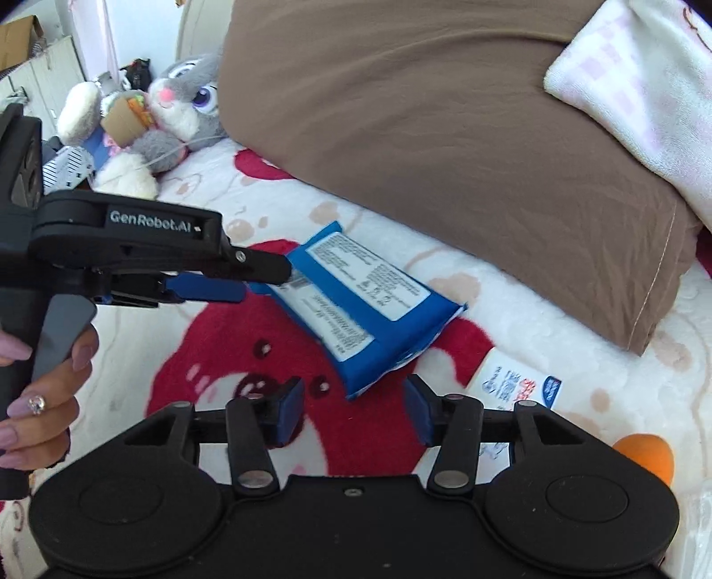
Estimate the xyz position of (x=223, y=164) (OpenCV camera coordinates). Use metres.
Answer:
(-0.198, -0.220, 0.447)

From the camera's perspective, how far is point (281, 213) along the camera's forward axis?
0.313 metres

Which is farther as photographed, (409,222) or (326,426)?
(409,222)

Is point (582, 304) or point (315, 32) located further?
point (315, 32)

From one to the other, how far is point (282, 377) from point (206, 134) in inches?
20.69

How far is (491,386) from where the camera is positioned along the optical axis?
0.475ft

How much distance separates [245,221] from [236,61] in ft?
0.879

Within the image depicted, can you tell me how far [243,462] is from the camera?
62 mm

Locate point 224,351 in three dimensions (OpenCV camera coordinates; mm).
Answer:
(-91, 30, 221)

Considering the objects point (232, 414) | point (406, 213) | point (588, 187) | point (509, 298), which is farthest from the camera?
point (406, 213)

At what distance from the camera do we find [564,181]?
15.0cm

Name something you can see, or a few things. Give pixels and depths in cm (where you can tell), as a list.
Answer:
- brown pillow [445, 134]: 19.3 cm
- pink-and-white folded cloth [645, 80]
- blue wipes pack [361, 303]: 19.6 cm
- grey plush bunny [183, 103]: 43.6 cm
- small white sachet [516, 383]: 14.2 cm

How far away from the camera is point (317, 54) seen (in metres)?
0.257

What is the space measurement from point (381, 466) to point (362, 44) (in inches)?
12.48

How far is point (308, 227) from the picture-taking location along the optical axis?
284mm

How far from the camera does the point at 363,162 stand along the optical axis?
251 millimetres

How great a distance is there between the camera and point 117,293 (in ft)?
0.539

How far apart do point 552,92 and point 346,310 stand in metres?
0.185
